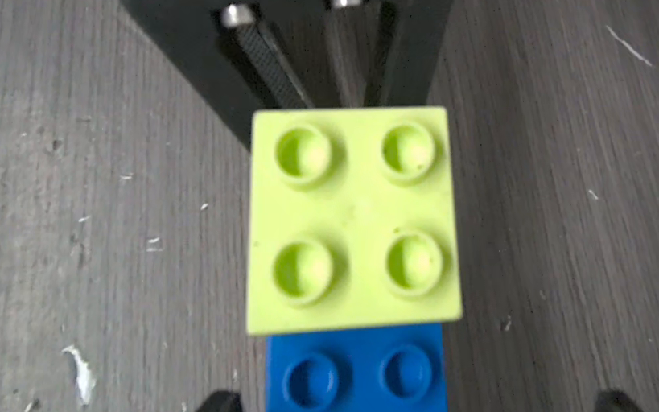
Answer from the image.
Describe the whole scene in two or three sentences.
A yellow-green toy brick with four round studs sits in the middle of the view, with a blue studded brick partly visible below it. Black gripper parts reach in from the top of the photo. Behind them is a dark, wood-grained surface dotted with small white scraps and marks.
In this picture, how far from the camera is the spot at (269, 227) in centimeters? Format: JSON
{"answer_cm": 9}
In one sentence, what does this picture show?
It shows a close-up of a yellow-green toy brick and a blue one near a black gripper, over a dark wood-grained surface.
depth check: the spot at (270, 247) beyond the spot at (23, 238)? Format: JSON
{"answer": false}
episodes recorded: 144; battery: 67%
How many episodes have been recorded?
144 episodes
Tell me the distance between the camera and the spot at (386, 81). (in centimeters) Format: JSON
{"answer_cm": 12}
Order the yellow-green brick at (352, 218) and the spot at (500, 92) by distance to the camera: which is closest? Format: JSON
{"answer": "yellow-green brick at (352, 218)"}
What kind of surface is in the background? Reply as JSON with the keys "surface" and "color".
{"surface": "wood-grained", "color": "dark grey-brown"}
